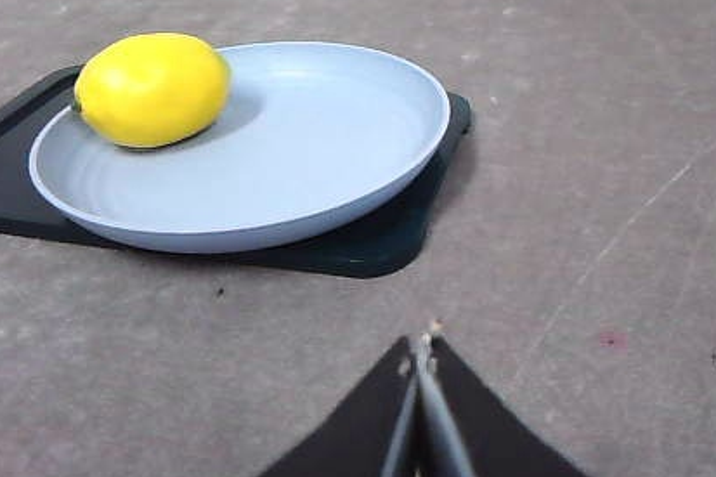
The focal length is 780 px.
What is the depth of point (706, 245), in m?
0.338
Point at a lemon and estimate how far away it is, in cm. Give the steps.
Location: (149, 91)
Opposite edges: (75, 90), (227, 90)
Apparent span = 227 − 75 = 152 px
Physical span ≈ 7.2 cm
Distance from the camera = focal length × physical span ÷ apparent span = 780 × 7.2 ÷ 152 = 36.9 cm
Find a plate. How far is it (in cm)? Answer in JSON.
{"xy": [326, 129], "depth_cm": 41.9}
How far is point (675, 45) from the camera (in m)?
0.512
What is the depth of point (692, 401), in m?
0.267
